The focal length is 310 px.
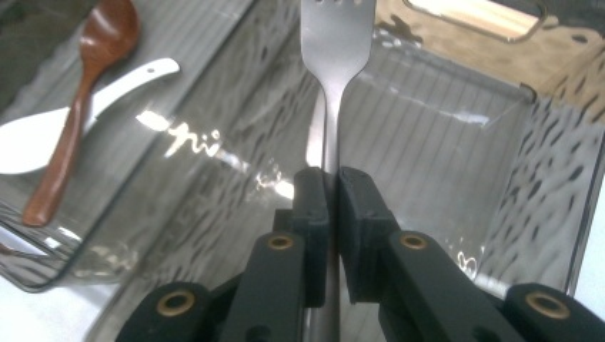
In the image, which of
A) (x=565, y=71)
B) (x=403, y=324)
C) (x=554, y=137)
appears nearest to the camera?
(x=403, y=324)

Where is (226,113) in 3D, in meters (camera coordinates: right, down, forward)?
(-0.046, -0.035, 0.188)

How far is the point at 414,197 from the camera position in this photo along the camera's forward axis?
0.205 metres

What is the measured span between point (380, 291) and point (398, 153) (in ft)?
0.514

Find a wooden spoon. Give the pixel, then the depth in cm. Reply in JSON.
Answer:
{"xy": [72, 134], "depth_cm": 20.0}

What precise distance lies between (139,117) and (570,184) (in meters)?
0.264

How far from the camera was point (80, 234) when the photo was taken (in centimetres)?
20.1

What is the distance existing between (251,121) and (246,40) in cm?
5.2

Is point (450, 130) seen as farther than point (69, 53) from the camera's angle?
No

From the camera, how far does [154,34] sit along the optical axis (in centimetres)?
25.0

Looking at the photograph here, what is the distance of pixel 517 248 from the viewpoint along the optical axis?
16.2cm

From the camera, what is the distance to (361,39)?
86 millimetres

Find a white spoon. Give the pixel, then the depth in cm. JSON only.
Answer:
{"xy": [44, 138], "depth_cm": 20.3}

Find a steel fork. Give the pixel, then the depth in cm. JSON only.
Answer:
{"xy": [336, 43], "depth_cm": 8.6}

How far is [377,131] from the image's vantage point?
22.0 cm

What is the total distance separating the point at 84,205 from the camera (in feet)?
0.679

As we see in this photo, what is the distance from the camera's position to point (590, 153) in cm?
14.4

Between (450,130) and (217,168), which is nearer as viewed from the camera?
(217,168)

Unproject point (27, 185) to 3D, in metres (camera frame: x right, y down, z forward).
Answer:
(-0.189, 0.010, 0.212)

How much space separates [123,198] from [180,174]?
4.1 cm
